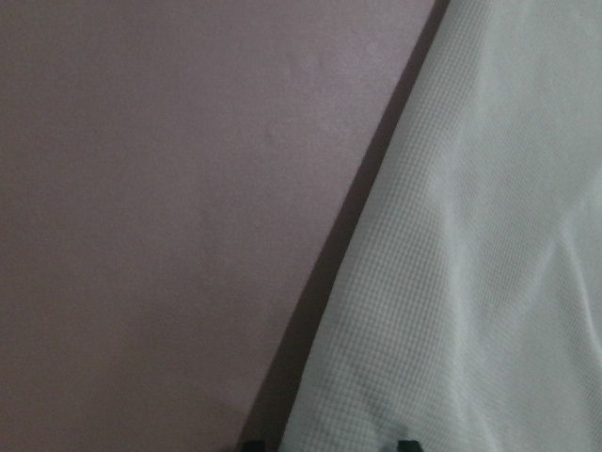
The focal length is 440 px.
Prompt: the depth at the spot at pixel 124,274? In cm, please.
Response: 13.3

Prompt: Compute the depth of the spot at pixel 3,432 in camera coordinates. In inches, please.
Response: 4.6

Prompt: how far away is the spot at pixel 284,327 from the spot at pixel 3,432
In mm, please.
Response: 87

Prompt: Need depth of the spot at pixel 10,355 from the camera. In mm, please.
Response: 118

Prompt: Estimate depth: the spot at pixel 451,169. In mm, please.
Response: 192

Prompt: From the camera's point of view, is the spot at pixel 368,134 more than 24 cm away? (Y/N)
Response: N

